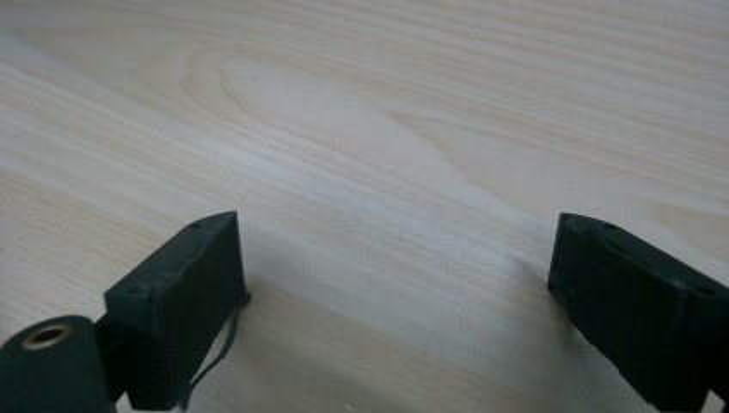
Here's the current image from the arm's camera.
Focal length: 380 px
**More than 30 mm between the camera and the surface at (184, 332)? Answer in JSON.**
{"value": true}

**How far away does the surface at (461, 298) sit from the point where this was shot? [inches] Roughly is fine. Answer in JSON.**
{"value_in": 4}

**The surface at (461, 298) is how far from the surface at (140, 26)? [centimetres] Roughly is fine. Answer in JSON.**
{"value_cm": 16}

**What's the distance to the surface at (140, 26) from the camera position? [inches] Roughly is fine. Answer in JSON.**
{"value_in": 6}

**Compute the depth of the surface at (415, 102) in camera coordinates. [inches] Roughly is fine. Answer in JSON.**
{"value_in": 5}

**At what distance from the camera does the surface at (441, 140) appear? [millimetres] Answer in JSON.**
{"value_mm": 125}

